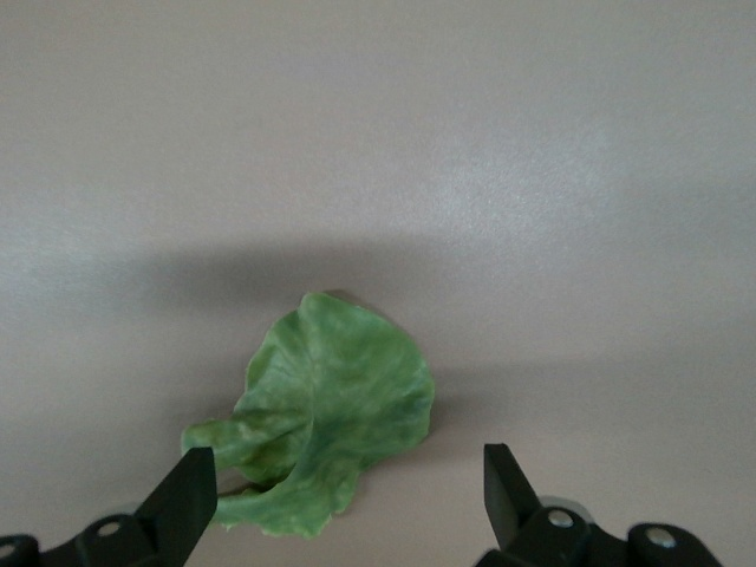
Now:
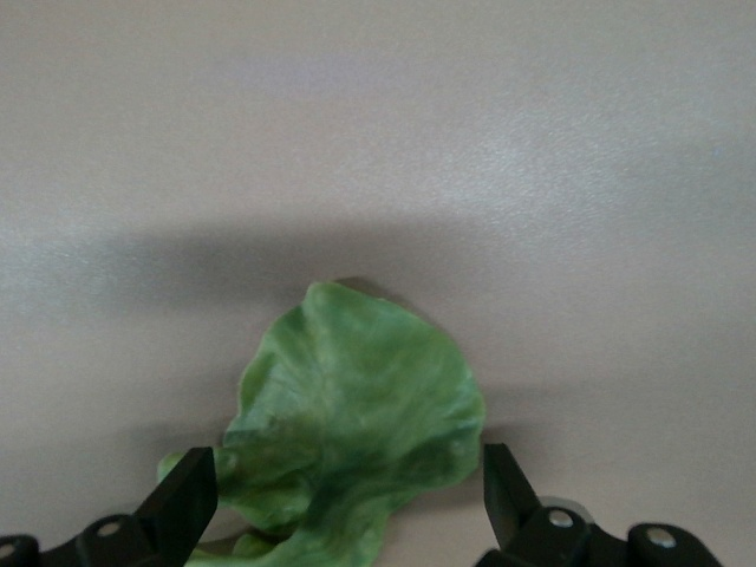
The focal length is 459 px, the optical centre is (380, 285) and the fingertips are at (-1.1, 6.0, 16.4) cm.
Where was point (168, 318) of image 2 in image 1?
[193, 317]
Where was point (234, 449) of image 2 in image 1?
[241, 420]
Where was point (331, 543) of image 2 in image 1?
[315, 485]
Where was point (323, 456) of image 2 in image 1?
[310, 422]
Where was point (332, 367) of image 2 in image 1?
[319, 355]
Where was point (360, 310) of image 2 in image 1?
[342, 314]
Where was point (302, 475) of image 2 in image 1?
[294, 435]
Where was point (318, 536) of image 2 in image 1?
[306, 478]
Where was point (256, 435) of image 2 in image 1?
[258, 408]
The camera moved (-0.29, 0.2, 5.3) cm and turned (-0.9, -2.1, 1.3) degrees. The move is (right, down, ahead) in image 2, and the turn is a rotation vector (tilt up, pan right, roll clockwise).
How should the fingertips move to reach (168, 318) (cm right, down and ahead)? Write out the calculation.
Match in image 1: (193, 317)
Lens distortion: small
Corrected for the turn = (193, 317) rotated by (0.9, 2.1, -1.3) degrees = (213, 313)
Shift in x = 213 - 168 = 45 px
Pixels from centre = 213 - 380 = -167 px
Depth = (focal length × move right - pixels from centre × move ahead) / shift = (459 × (-0.29) - (-167) × 5.3) / 45 = (-133.11 - (-885.1)) / 45 = 751.99 / 45 = 16.7 cm
Right of the camera = (x - centre x) × depth / focal length = (168 - 380) × 16.7 / 459 = -7.7 cm
Down from the camera = (y - centre y) × depth / focal length = (318 - 285) × 16.7 / 459 = 1.2 cm
From the fingertips = (right, down, depth) - fingertips = (-7.7, 1.2, 16.7) - (-1.1, 6.0, 16.4) = (-6.6, -4.8, 0.3) cm
Between the fingers? no
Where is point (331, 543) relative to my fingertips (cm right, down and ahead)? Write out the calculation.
Match in image 1: (315, 485)
Lens distortion: small
Corrected for the turn = (315, 485) rotated by (0.9, 2.1, -1.3) degrees = (337, 477)
Shift in y = 477 - 543 = -66 px
Pixels from centre = 477 - 285 = 192 px
Depth = (focal length × move down - pixels from centre × move ahead) / shift = (459 × 0.2 - 192 × 5.3) / (-66) = (91.8 - 1017.6) / (-66) = -925.8 / (-66) = 14.0 cm
Right of the camera = (x - centre x) × depth / focal length = (331 - 380) × 14.0 / 459 = -1.5 cm
Down from the camera = (y - centre y) × depth / focal length = (543 - 285) × 14.0 / 459 = 7.9 cm
From the fingertips = (right, down, depth) - fingertips = (-1.5, 7.9, 14.0) - (-1.1, 6.0, 16.4) = (-0.4, 1.9, -2.4) cm
Between the fingers? maybe
